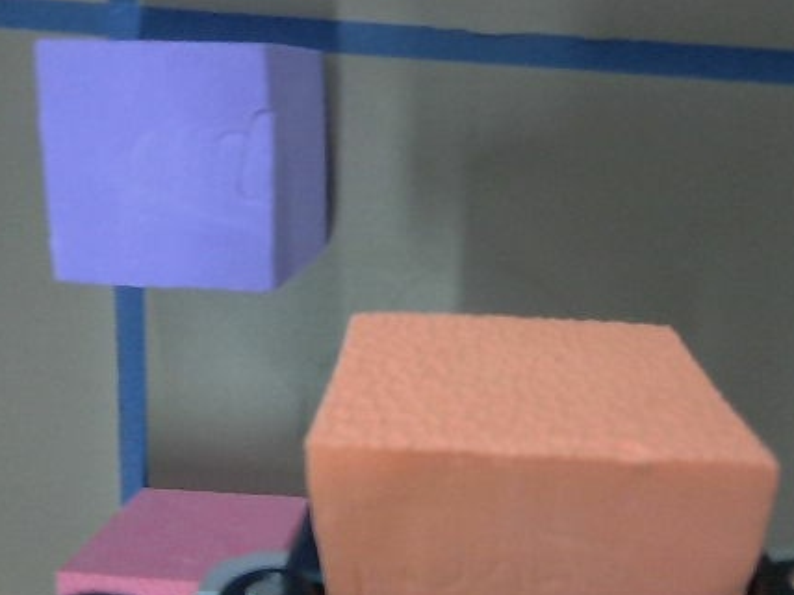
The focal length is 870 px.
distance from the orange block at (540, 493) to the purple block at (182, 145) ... 14.9 cm
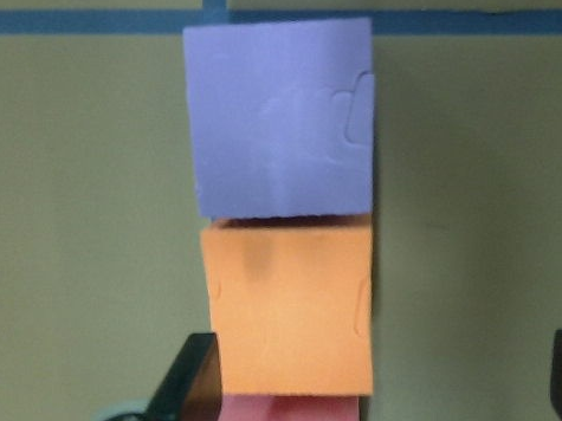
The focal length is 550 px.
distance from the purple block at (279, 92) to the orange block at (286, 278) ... 5.7 cm
